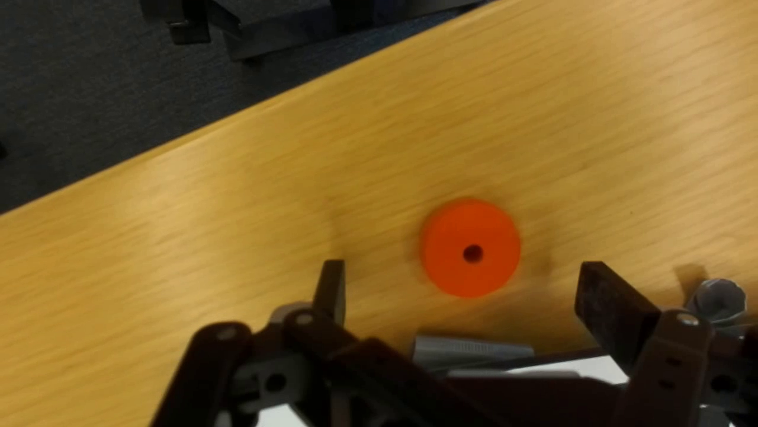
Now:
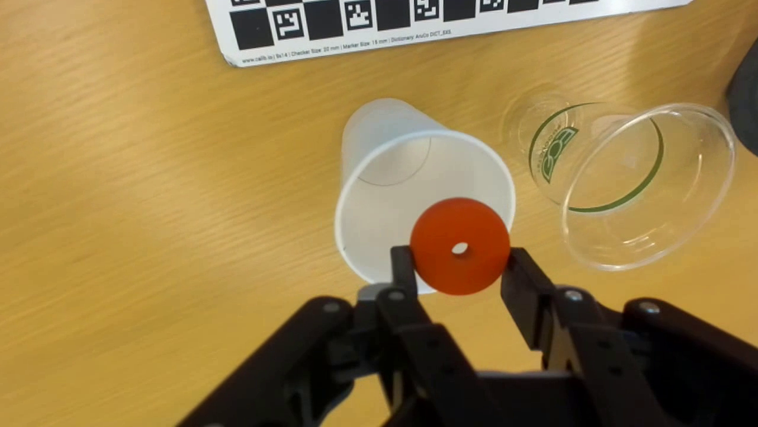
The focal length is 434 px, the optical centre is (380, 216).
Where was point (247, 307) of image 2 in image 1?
out of view
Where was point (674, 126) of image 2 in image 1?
out of view
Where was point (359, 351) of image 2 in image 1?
on the gripper
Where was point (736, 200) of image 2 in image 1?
out of view
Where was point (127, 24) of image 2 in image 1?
out of view
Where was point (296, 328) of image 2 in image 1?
on the gripper
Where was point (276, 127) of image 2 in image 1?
out of view
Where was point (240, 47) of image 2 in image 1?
out of view
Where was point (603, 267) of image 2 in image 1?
out of view
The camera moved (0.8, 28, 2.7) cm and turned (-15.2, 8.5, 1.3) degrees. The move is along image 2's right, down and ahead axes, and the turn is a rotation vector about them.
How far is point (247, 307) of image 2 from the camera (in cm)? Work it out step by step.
In image 1: out of view, so can't triangulate
Depth by eye ≈ 35.0 cm
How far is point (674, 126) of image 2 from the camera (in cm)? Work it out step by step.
In image 1: out of view, so can't triangulate
Depth by eye ≈ 23.5 cm
